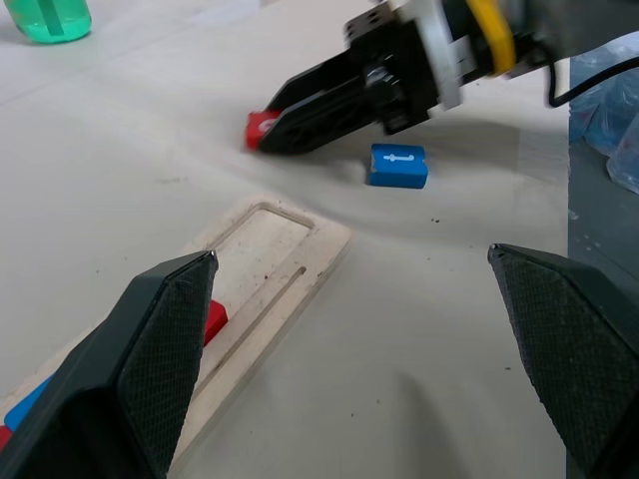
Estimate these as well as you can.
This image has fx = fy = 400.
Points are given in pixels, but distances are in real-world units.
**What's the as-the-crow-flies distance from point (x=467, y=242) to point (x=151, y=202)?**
16.4 cm.

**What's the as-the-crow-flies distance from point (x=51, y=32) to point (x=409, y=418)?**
46.0 cm.

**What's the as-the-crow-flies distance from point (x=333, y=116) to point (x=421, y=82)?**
4.8 cm.

